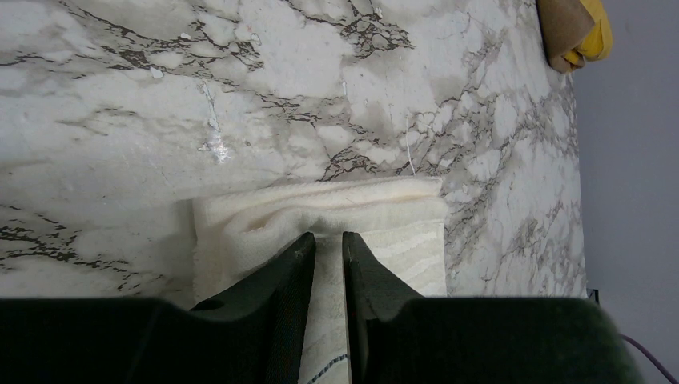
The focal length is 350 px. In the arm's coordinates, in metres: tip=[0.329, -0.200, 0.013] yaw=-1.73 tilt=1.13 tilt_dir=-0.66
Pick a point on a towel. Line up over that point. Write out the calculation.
Towel: pixel (392, 208)
Spot straight below the gripper: (323, 239)
Error right in the picture ≈ 0.045 m
Error up in the picture ≈ 0.014 m
Picture right, in the arm's axes = (cos(yaw), sin(yaw)) = (cos(-1.73), sin(-1.73)) = (-0.159, -0.987)
Picture up, in the arm's axes = (-sin(yaw), cos(yaw)) = (0.987, -0.159)
Move = error right · picture right + error up · picture up = 0.045 · (-0.159, -0.987) + 0.014 · (0.987, -0.159) = (0.007, -0.047) m
New position = tip + move = (0.329, -0.200) + (0.007, -0.047) = (0.336, -0.247) m
Length of the move = √(0.007² + (-0.047)²) = 0.048 m
Lined up to begin with (within 0.02 m)? 0.048 ≥ 0.02, so no
